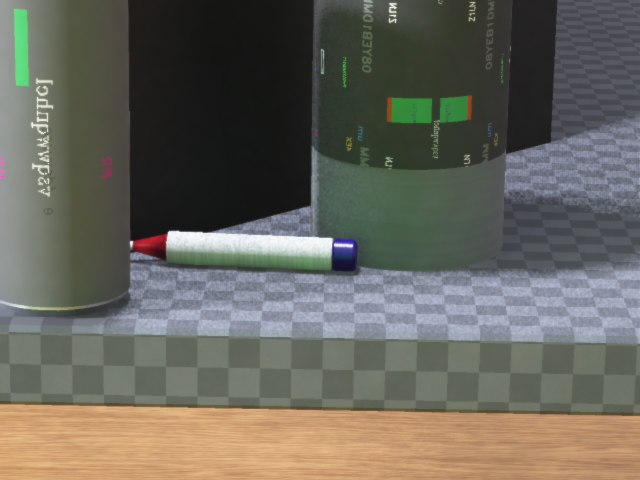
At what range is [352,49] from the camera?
876 millimetres

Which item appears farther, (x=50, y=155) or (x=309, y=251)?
(x=309, y=251)

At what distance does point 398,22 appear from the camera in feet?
2.840

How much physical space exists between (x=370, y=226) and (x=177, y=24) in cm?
10.7

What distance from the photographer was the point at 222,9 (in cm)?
91.6

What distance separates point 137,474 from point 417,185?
1.604m

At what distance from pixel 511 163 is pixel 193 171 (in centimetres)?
18.1

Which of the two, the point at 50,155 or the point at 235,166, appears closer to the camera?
the point at 50,155

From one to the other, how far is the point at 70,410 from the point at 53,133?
6.007 feet

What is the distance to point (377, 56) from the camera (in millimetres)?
872

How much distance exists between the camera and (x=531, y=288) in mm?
876

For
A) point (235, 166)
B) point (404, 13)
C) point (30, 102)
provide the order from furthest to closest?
point (235, 166), point (404, 13), point (30, 102)

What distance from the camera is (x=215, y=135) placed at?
0.928m

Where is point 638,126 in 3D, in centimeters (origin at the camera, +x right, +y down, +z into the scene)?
(15.1, -5.4, 111.2)

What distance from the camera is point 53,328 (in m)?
0.827

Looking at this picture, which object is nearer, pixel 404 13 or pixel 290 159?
pixel 404 13

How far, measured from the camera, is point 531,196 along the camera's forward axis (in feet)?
3.263

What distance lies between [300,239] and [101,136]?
0.342ft

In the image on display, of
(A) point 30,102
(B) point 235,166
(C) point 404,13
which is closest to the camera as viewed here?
(A) point 30,102

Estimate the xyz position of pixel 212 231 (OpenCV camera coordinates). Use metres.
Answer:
(-0.043, -0.003, 0.939)

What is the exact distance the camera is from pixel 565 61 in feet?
4.075

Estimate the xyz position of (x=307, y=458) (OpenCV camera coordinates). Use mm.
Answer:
(-13, 232, 2498)

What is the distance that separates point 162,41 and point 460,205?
130mm
